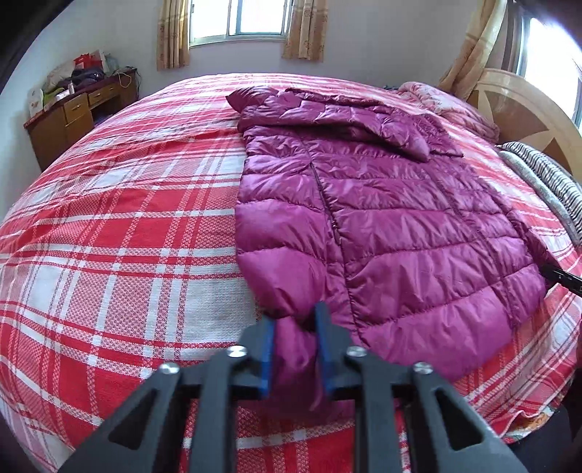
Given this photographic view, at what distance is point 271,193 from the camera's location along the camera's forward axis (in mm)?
167

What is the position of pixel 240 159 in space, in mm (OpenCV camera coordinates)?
(-59, -101, 231)

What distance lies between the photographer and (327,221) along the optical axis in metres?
0.16

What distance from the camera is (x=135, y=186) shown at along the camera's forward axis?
0.599 feet

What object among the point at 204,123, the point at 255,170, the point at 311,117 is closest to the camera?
the point at 255,170

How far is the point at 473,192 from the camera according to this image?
230 millimetres

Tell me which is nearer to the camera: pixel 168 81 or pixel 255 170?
pixel 255 170

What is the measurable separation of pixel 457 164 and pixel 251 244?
1.215 feet

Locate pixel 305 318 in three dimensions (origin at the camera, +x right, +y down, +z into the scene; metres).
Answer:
(0.006, 0.034, 0.108)

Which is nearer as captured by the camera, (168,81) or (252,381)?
(252,381)

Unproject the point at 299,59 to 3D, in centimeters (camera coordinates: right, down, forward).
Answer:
(5.3, -176.0, 151.4)

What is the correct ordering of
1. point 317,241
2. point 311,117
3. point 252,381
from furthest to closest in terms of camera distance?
point 311,117 > point 317,241 > point 252,381

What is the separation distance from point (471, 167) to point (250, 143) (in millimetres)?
385

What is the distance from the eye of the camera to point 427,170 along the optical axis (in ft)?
0.78

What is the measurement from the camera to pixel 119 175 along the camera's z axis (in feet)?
0.65

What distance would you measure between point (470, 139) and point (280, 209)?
0.92 meters

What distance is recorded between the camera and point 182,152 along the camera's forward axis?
0.780 ft

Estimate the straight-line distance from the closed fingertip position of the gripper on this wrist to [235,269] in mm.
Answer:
44

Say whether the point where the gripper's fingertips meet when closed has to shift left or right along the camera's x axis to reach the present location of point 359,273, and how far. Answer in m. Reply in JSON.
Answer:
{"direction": "right", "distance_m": 0.041}

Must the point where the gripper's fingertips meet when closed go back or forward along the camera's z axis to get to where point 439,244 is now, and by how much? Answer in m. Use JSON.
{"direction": "forward", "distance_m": 0.021}

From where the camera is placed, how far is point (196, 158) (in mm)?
228

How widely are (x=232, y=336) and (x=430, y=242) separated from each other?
6.08 inches

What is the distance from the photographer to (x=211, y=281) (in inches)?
5.20

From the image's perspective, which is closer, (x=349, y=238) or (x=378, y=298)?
(x=378, y=298)

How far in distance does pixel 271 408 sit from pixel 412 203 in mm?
190

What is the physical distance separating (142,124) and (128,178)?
0.889 ft

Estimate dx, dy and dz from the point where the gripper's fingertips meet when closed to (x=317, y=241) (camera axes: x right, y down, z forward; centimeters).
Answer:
(1.5, -4.1, 1.0)
